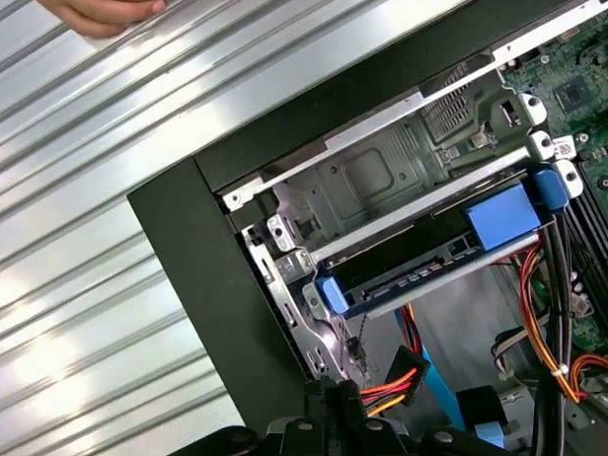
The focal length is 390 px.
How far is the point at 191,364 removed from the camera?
1.170 feet

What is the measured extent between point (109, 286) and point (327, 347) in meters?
0.27

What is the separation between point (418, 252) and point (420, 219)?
1.5cm

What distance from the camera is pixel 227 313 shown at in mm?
169

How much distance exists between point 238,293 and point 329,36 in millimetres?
253

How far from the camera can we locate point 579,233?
0.29 m

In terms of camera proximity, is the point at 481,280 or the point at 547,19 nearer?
the point at 547,19

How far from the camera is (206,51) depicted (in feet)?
1.12

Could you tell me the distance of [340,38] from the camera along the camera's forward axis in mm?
327

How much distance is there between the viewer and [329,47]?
32.8 cm

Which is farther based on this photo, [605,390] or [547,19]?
[605,390]

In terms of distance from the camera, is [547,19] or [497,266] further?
[497,266]

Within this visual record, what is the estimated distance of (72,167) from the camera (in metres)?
0.36

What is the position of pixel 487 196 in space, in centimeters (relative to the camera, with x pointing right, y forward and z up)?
(8.2, 17.3, 1.4)

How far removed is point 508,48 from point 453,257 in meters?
0.09

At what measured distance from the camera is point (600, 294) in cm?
29.6

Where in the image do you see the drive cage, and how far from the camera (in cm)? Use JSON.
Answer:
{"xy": [375, 178], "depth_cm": 32.7}

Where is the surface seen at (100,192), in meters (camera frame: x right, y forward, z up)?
(-0.188, 0.359, 0.032)

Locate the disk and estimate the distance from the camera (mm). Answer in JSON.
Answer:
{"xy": [405, 270], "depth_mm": 180}
